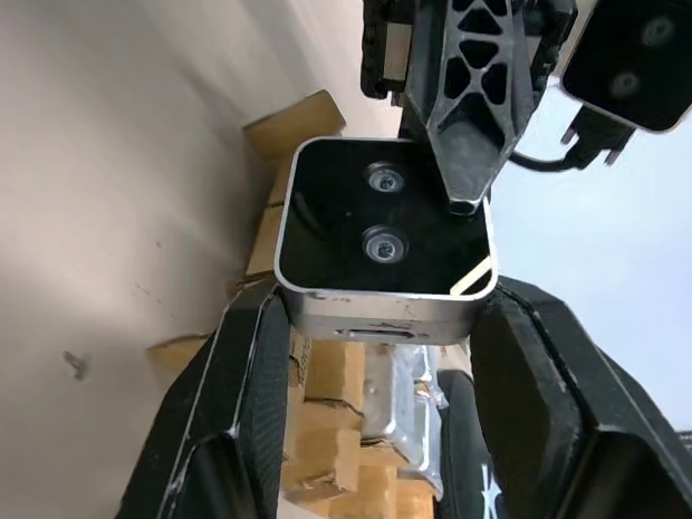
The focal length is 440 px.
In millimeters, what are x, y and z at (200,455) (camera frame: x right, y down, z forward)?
(-19, 26, 58)

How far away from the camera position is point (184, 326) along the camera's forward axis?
15.0cm

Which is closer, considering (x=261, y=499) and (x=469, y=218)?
(x=261, y=499)

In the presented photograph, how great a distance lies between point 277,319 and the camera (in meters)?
0.089

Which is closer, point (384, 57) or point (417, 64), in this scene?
point (417, 64)

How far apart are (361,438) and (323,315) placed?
10.3cm

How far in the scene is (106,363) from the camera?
0.393ft

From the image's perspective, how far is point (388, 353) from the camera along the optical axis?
0.680 feet

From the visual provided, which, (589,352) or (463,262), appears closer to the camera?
(589,352)

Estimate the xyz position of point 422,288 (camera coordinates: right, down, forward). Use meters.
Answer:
(0.015, 0.006, 0.085)

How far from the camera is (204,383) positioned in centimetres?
6.5

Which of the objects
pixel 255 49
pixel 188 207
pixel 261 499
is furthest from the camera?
pixel 255 49

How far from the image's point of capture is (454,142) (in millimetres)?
97

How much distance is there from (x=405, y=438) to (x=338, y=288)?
0.429 ft

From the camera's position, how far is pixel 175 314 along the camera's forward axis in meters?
0.147

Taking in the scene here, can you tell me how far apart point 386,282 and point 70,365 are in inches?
3.38

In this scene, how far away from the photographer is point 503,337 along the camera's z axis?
7.6 cm

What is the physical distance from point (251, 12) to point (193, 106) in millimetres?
110

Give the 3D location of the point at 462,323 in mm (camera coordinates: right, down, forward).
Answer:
(24, 13, 91)

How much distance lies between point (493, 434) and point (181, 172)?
143 mm

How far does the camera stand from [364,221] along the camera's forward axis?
0.095 meters

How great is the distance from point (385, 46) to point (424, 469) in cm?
17.9

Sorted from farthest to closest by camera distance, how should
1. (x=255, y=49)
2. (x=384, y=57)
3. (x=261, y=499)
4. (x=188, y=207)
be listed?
(x=255, y=49) > (x=188, y=207) > (x=384, y=57) > (x=261, y=499)
